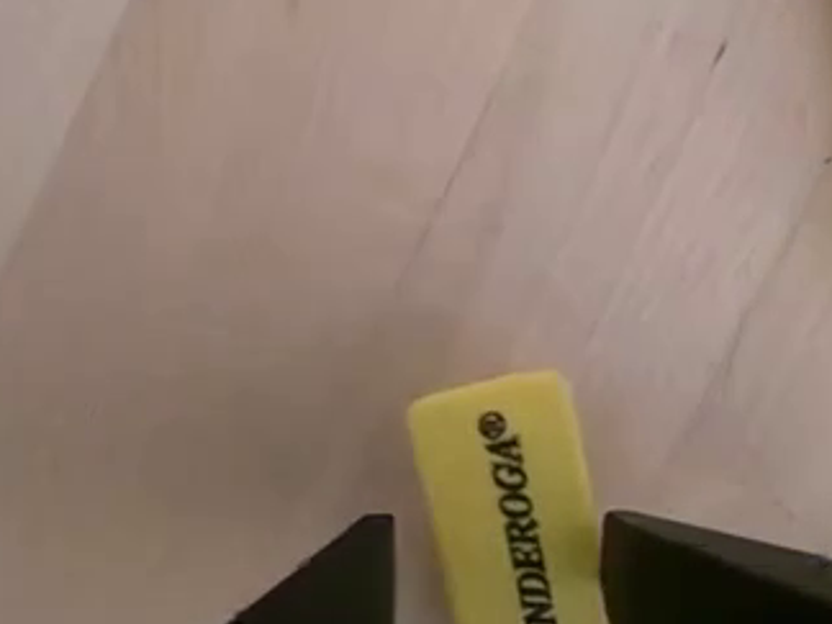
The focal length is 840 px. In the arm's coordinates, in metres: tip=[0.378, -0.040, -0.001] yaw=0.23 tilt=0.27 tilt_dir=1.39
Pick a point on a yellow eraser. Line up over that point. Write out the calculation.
Yellow eraser: pixel (514, 561)
Going straight down, the gripper lands at: (511, 552)
Gap right in the picture ≈ 0.000 m
Gap up in the picture ≈ -0.001 m
Picture right, in the arm's axes = (cos(yaw), sin(yaw)) = (cos(0.23), sin(0.23)) = (0.974, 0.228)
Picture up, in the arm's axes = (-sin(yaw), cos(yaw)) = (-0.228, 0.974)
Move = gap right × picture right + gap up × picture up = 0.000 × (0.974, 0.228) + (-0.001) × (-0.228, 0.974) = (0.000, -0.001) m
Target = tip + move = (0.378, -0.040) + (0.000, -0.001) = (0.378, -0.041) m
Distance to move = √(0.000² + (-0.001)²) = 0.001 m
Lined up before the move (within 0.02 m)? 0.001 < 0.02, so yes
